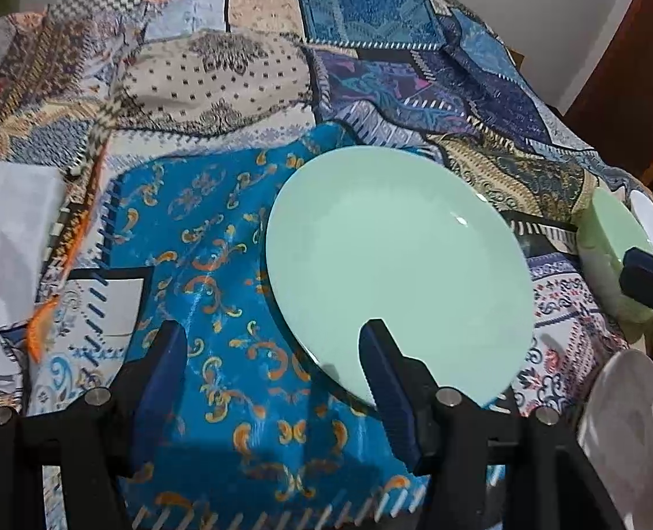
Prompt: Is the mint-green plate seen at x=396, y=268 out past 40 centimeters from the camera?
Response: no

Prompt: What is the direct line distance between the patchwork cloth seen at x=217, y=106 and the mint-green plate seen at x=396, y=268?
Response: Measured point to point, the patchwork cloth seen at x=217, y=106 and the mint-green plate seen at x=396, y=268 are 28.7 centimeters apart.

Prompt: The spot at pixel x=355, y=263 and the spot at pixel x=476, y=13: how much farther off is the second one?
Response: The depth of the spot at pixel x=476, y=13 exceeds that of the spot at pixel x=355, y=263 by 108.2 centimeters.

Prompt: distance camera the patchwork cloth seen at x=217, y=106
Response: The camera sees the patchwork cloth seen at x=217, y=106 at a depth of 36.3 centimeters.

Prompt: Does the spot at pixel x=385, y=182 or the spot at pixel x=188, y=45 sit farther from the camera?
Response: Comparing the spot at pixel x=385, y=182 with the spot at pixel x=188, y=45, the object at greater depth is the spot at pixel x=188, y=45.

Prompt: In the actual world, the spot at pixel x=248, y=461 is how far from the spot at pixel x=49, y=80?
Response: The spot at pixel x=248, y=461 and the spot at pixel x=49, y=80 sit about 69.6 centimeters from each other.

